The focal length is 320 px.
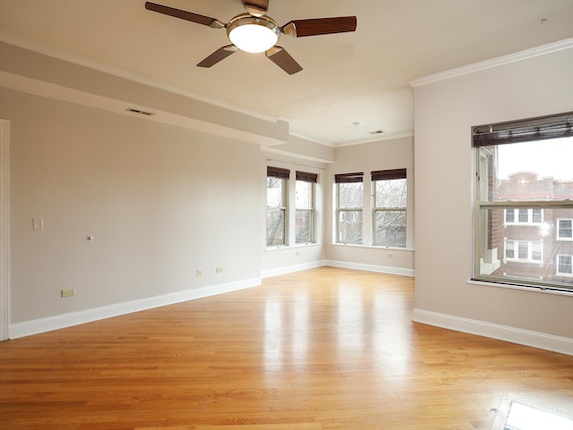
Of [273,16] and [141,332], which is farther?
[141,332]

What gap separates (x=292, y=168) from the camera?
708 centimetres

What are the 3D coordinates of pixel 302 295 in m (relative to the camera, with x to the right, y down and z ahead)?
(0.25, 1.27, 5.10)

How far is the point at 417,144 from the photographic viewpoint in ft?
12.6

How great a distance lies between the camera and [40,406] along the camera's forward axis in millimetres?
2159

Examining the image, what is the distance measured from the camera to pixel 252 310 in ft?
14.1

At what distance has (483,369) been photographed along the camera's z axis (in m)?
2.70

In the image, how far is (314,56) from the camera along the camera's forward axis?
323 cm

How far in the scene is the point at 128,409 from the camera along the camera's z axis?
2.12 m

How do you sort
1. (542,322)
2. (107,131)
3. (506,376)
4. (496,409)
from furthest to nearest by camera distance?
(107,131) → (542,322) → (506,376) → (496,409)

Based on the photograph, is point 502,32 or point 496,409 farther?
point 502,32

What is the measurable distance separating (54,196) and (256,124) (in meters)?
2.83

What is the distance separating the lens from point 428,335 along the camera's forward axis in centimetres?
341

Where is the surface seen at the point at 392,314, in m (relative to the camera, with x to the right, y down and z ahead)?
(1.34, 1.27, 4.12)

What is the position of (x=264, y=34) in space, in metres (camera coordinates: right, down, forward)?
(-0.16, -1.29, 2.32)

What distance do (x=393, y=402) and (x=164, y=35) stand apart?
3463 mm

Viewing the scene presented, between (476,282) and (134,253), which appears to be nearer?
(476,282)

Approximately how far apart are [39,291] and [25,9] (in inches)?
105

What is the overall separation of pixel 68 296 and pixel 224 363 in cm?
215

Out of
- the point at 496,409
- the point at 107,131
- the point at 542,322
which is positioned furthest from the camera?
the point at 107,131

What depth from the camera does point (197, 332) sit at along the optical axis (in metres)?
3.52

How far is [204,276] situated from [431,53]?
163 inches

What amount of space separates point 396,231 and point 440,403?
5008 millimetres
